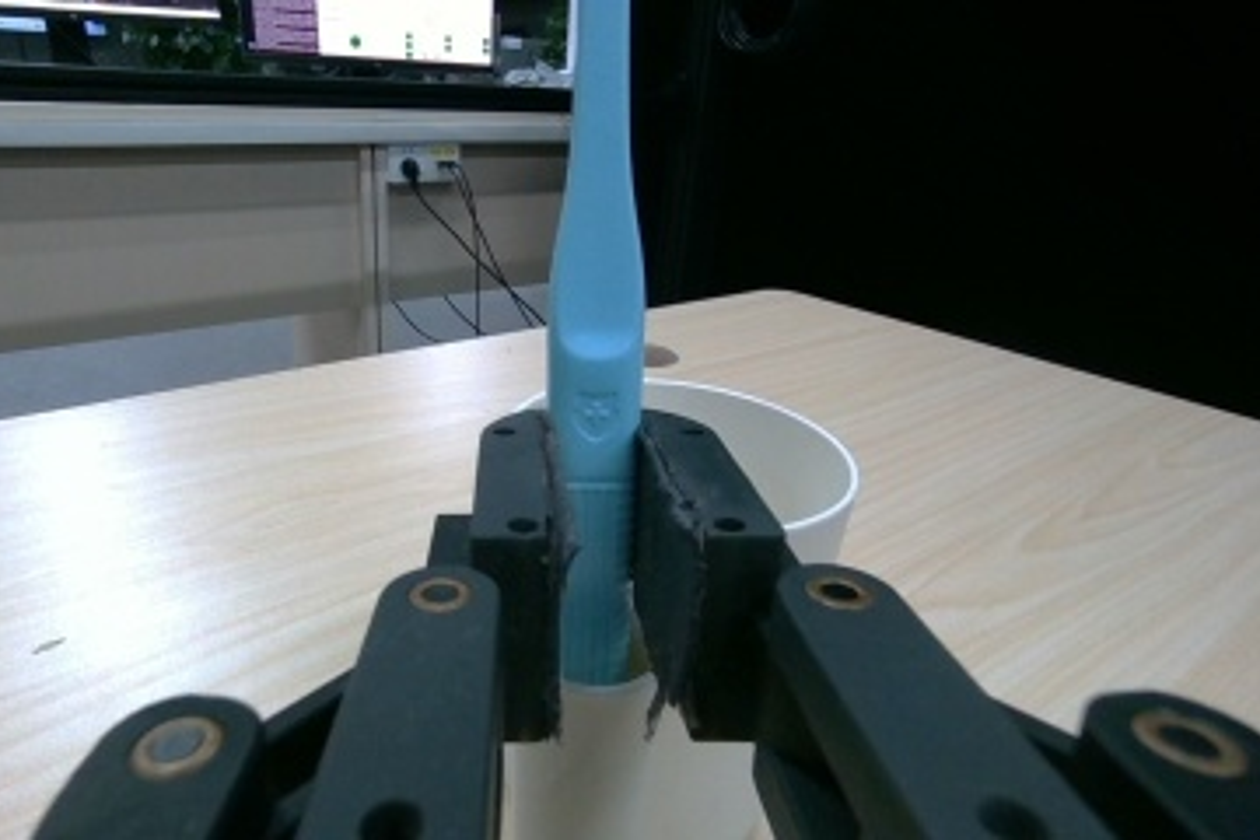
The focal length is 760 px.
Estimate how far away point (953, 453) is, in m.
0.399
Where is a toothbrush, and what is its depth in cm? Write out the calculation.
Pixel: (596, 323)
Edges: (551, 343), (642, 343)
Apparent span = 642 − 551 = 91 px
True span ≈ 1.1 cm
Depth = focal length × true span / apparent span = 760 × 1.1 / 91 = 9.2 cm
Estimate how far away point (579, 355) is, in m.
0.094
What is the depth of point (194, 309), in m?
1.472
